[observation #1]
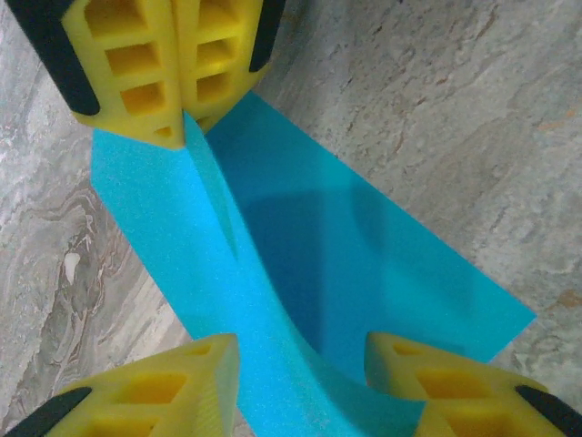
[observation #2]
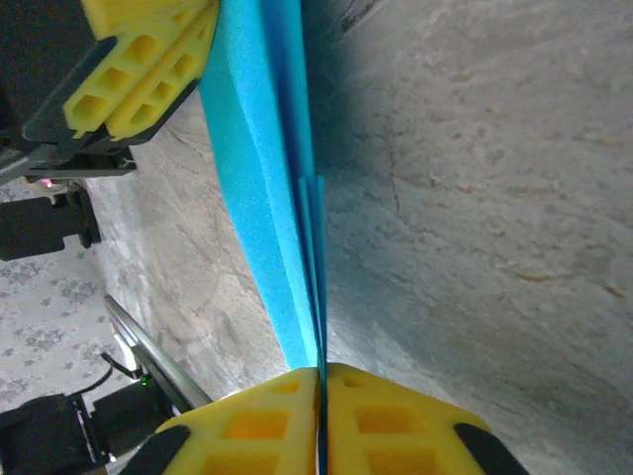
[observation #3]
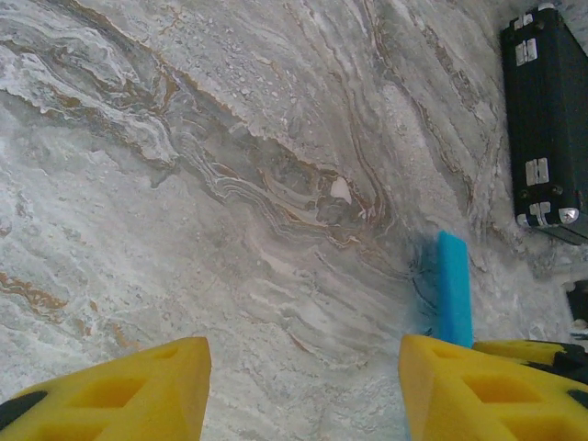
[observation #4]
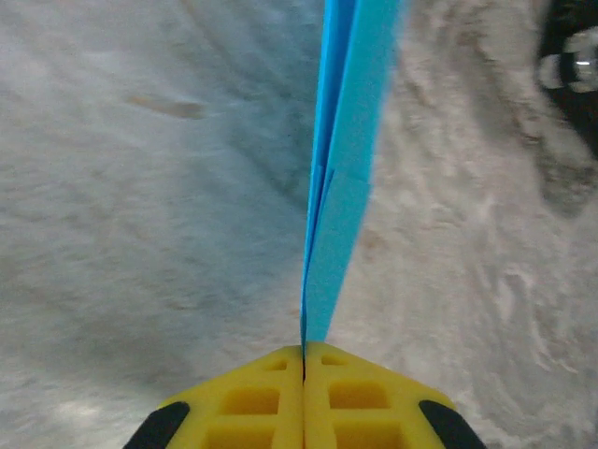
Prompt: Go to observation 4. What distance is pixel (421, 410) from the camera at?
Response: I'd say 0.060 m.

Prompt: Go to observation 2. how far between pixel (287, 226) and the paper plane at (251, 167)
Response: Looks like 0.028 m.

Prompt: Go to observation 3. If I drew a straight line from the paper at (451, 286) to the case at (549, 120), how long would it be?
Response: Roughly 0.288 m in a straight line.

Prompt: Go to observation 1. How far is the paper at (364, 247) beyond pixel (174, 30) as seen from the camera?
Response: Something like 0.031 m.

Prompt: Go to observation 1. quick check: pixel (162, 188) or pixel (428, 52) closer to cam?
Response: That's pixel (428, 52).

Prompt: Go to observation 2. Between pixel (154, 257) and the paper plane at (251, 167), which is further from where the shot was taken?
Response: Pixel (154, 257) is more distant.

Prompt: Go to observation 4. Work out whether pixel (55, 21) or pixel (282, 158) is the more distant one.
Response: That's pixel (282, 158).

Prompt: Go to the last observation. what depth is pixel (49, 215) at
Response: 0.103 m.

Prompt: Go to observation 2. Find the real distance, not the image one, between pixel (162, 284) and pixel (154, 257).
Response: Straight line: 0.023 m.

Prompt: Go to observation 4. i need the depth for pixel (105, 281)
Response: Depth: 0.111 m.

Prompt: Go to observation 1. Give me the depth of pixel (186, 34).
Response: Looks like 0.076 m.

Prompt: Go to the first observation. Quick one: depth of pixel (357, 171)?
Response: Looks like 0.108 m.

